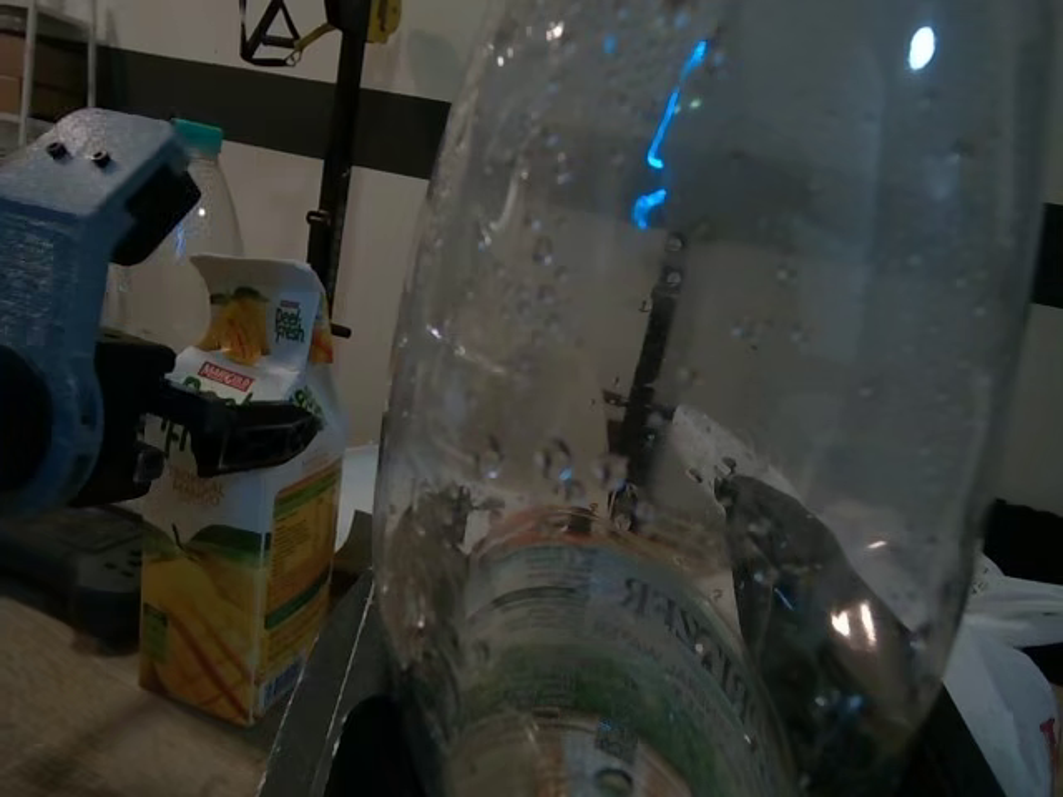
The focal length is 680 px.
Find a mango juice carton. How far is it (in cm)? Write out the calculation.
Location: (238, 547)
Endpoints: (218, 715), (261, 261)
Size in the image = √((261 − 218)² + (715 − 261)²) = 456 px
Actual size ≈ 21.9 cm
Distance = focal length × actual size ÷ size in the image = 680 × 21.9 ÷ 456 = 32.7 cm
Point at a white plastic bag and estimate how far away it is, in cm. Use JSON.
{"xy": [1002, 696], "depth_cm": 31.4}
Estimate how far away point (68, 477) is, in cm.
21.1
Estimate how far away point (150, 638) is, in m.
0.333
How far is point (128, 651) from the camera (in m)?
0.363
